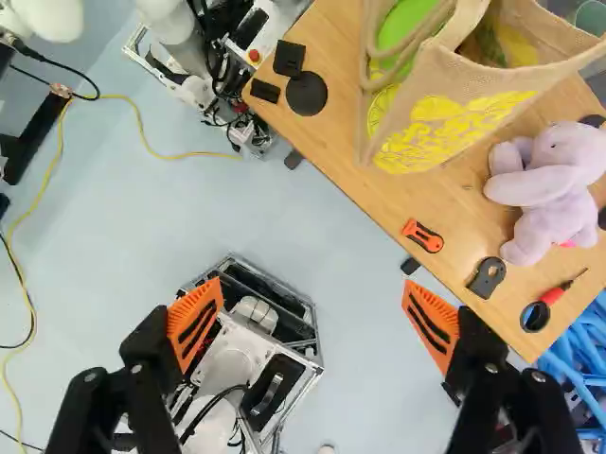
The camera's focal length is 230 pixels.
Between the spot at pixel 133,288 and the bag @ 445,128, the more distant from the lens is the spot at pixel 133,288.
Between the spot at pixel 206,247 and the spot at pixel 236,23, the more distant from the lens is the spot at pixel 206,247.
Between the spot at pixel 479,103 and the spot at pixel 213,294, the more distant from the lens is the spot at pixel 479,103.
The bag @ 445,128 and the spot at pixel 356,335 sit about 129.0 cm from each other.
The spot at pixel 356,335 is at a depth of 135.6 cm.
